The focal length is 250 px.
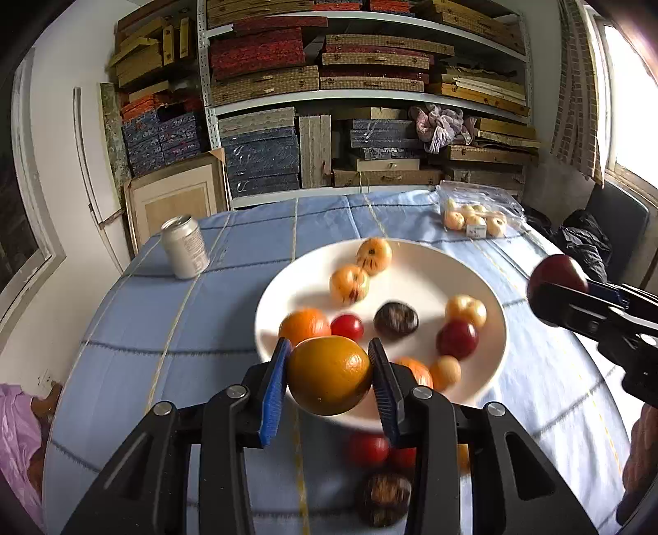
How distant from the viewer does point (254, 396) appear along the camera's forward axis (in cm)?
7.7

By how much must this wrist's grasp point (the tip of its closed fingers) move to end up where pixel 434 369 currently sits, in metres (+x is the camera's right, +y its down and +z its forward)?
(0.086, 0.039, 0.055)

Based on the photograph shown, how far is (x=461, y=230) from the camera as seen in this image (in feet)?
1.398

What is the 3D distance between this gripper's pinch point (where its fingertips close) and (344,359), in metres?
0.032

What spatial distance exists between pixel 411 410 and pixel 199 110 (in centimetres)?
153.0

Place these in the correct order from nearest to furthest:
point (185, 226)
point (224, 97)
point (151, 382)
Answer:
1. point (151, 382)
2. point (185, 226)
3. point (224, 97)

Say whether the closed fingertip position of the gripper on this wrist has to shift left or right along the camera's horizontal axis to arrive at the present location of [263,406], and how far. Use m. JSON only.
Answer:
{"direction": "left", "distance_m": 0.021}

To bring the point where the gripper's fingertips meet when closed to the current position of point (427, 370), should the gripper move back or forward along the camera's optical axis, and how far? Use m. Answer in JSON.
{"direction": "forward", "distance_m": 0.043}

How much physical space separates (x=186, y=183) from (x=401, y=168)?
112.5 centimetres

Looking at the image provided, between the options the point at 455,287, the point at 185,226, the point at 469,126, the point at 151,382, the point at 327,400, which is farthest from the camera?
the point at 469,126

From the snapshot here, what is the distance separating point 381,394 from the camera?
89 mm

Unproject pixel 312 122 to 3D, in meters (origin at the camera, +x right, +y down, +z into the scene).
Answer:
(-0.090, -0.792, 1.095)

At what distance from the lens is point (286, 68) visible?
85.9cm

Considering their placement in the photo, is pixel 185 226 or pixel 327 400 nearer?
pixel 327 400

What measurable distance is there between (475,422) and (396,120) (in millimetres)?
1381

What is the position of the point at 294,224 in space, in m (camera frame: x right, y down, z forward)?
(-0.070, -0.107, 0.481)

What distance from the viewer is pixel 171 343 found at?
10.07 inches

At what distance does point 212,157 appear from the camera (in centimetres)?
104.8

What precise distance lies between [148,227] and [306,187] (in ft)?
3.040

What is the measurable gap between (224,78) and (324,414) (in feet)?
4.446

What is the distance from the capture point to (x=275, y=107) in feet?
3.453

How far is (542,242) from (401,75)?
1.132 m

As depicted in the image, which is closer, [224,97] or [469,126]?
[224,97]

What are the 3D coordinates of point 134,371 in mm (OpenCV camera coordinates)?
(-229, 107, 215)

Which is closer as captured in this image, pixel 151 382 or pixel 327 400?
pixel 327 400

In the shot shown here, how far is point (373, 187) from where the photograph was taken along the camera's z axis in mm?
1263

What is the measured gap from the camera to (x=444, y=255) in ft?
1.007
